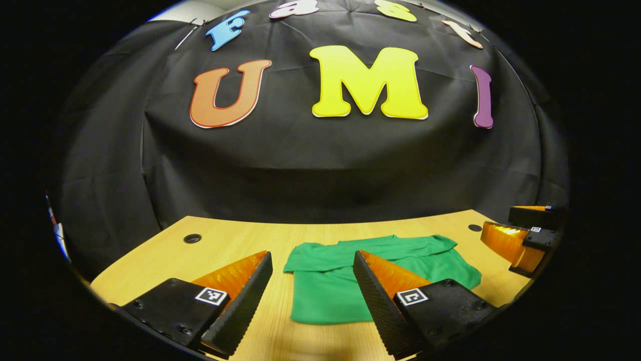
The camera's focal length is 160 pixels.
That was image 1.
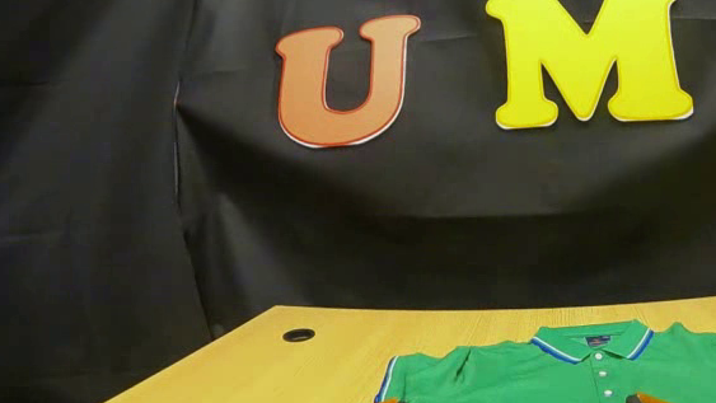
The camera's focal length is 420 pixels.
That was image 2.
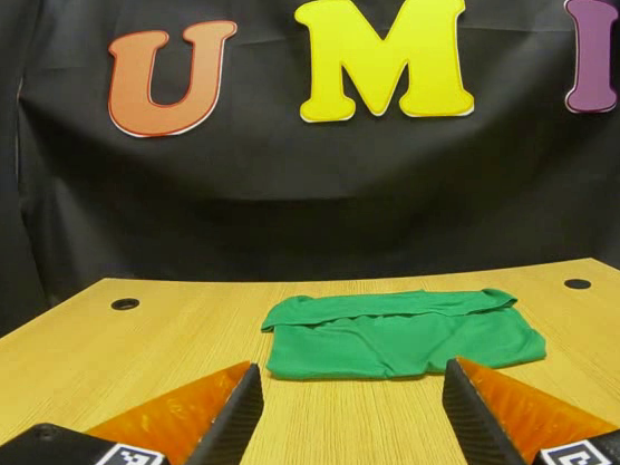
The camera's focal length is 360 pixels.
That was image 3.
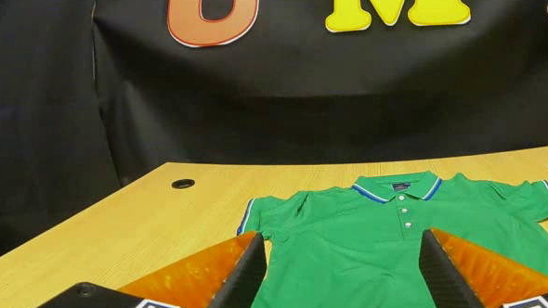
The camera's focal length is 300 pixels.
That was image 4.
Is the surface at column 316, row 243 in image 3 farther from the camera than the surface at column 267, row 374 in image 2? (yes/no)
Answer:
yes
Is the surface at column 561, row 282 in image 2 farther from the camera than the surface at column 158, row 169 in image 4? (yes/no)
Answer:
no
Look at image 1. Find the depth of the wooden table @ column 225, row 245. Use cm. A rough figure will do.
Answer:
33 cm
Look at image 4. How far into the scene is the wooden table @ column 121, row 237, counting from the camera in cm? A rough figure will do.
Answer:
46 cm
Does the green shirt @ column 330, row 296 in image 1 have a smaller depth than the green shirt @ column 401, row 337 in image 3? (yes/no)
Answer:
yes
